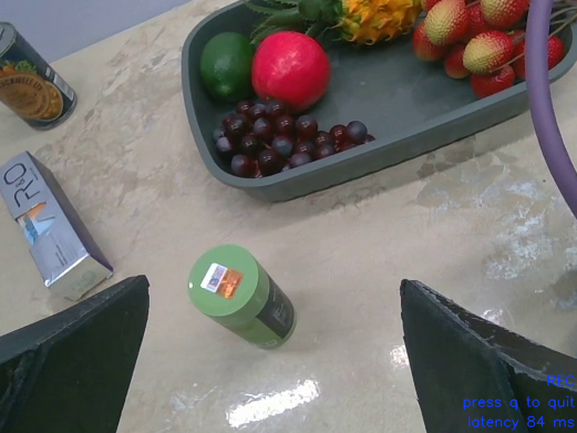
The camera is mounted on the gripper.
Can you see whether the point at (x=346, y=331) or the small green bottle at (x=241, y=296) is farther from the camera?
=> The point at (x=346, y=331).
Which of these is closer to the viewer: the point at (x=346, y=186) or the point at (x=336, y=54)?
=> The point at (x=346, y=186).
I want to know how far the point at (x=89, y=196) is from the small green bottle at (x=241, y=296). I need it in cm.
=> 30.3 cm.
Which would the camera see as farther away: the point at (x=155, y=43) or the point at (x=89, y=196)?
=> The point at (x=155, y=43).
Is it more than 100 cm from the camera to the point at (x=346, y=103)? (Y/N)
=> N.
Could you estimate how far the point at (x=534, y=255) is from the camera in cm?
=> 34.0 cm.
